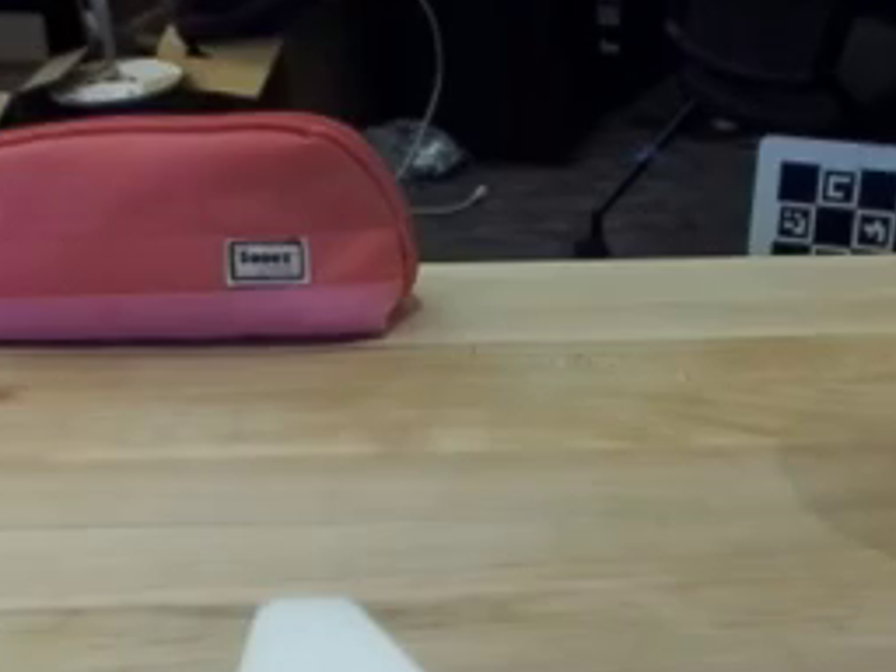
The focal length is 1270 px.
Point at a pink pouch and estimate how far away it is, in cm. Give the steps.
Pixel: (106, 229)
Opposite edges: (156, 118), (158, 338)
Size in the image = √((158 − 156)² + (338 − 118)²) = 220 px
Physical size ≈ 10.1 cm
Depth = focal length × physical size ÷ size in the image = 1270 × 10.1 ÷ 220 = 58.3 cm
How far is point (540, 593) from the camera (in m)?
0.452
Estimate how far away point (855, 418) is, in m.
0.544
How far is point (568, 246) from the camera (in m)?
2.856
